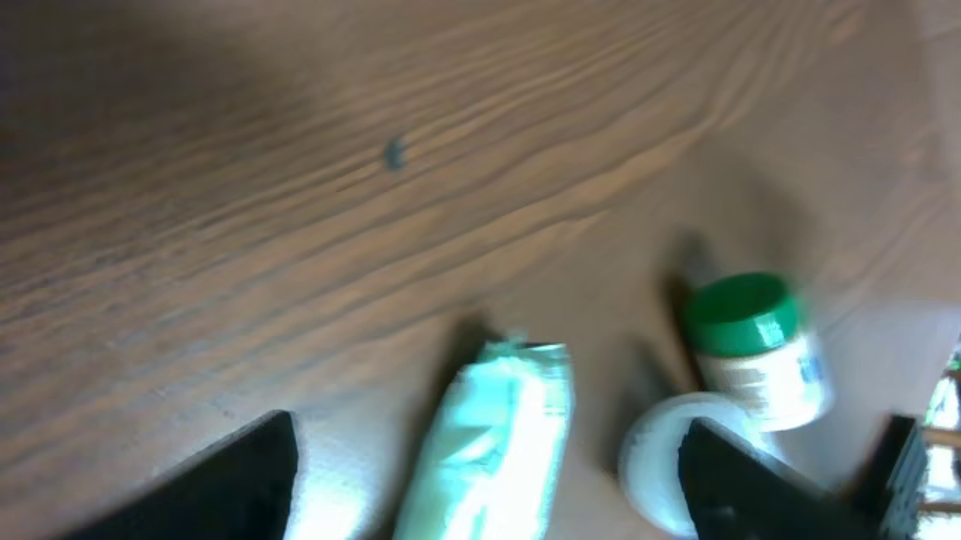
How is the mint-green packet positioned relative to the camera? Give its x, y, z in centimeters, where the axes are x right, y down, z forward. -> (0.2, 8.4, 21.0)
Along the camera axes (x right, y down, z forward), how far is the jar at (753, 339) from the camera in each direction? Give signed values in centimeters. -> (15.8, 4.1, 28.7)
